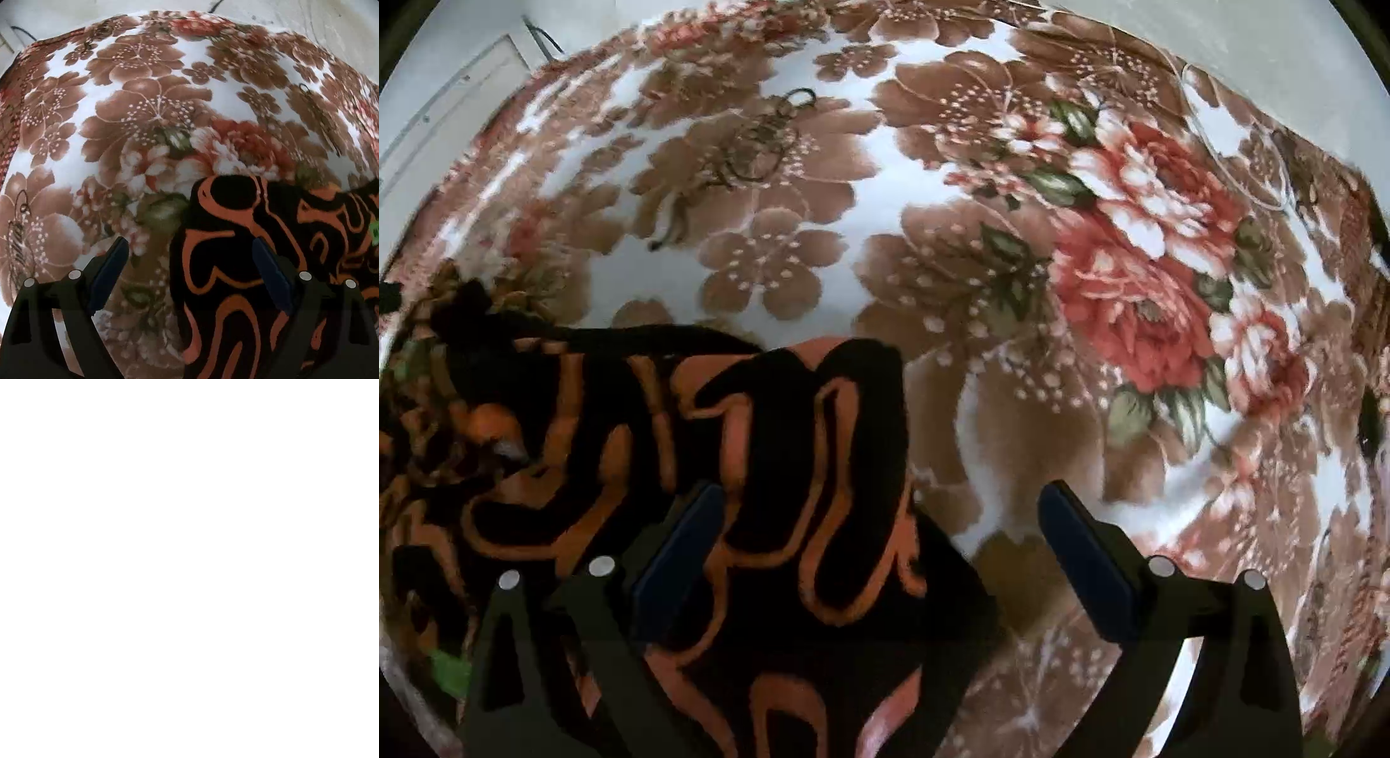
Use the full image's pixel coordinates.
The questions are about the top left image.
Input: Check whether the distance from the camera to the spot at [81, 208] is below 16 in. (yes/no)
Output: Yes.
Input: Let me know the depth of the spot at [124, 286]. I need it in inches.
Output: It's roughly 6.3 in from the lens.
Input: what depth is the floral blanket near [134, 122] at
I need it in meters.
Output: 0.233 m from the camera.
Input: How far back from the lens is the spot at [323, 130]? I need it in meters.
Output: About 0.284 m.
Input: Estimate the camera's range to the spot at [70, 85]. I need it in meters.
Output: Depth: 0.252 m.
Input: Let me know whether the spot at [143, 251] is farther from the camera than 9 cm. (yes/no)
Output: Yes.
